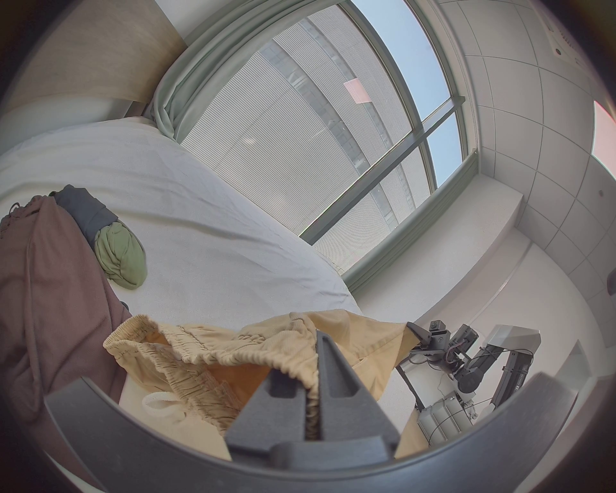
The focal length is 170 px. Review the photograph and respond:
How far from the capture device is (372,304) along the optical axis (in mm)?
2005

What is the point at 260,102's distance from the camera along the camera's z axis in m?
0.881

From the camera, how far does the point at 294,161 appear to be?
122.2 centimetres

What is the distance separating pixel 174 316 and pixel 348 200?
148.8 cm

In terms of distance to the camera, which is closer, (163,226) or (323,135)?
(163,226)

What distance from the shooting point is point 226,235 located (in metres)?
0.574

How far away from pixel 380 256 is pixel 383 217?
46.2 cm

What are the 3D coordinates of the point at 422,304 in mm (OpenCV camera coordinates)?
(1352, 680, 1664)

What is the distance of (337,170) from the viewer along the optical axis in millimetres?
1385

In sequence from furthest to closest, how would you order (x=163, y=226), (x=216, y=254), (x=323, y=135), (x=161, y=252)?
1. (x=323, y=135)
2. (x=216, y=254)
3. (x=163, y=226)
4. (x=161, y=252)

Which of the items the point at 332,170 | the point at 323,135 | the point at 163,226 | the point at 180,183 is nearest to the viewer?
the point at 163,226

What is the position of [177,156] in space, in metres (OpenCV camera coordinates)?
(-0.663, -0.461, 0.645)

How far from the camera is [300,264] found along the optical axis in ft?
3.218

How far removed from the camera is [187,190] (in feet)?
1.796

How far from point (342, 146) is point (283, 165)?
0.534 meters

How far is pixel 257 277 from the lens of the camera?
55.0 centimetres

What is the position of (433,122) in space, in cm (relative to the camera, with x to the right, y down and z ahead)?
(130.0, -128.7, 120.5)

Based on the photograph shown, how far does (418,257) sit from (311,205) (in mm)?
1525

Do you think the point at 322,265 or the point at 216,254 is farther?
the point at 322,265

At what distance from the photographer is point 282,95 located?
0.894m

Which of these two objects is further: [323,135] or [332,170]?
[332,170]

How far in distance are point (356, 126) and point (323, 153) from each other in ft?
1.264

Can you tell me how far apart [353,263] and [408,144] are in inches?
56.82
